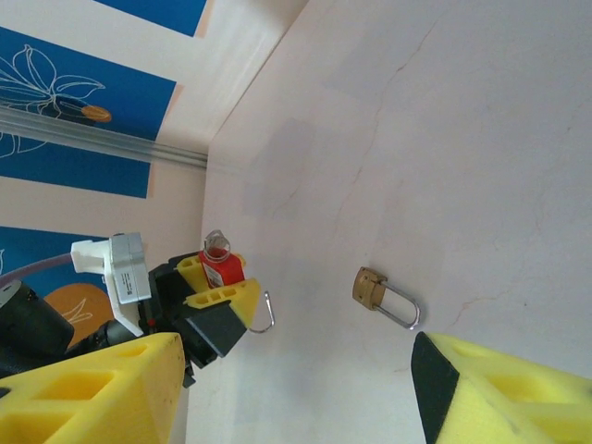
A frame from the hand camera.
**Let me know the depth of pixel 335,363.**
344 mm

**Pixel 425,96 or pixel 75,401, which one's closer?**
pixel 75,401

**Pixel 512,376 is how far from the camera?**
71 mm

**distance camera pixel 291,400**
404 mm

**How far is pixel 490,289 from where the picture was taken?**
220 mm

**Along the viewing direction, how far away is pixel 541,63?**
212 mm

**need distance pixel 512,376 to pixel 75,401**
81 mm

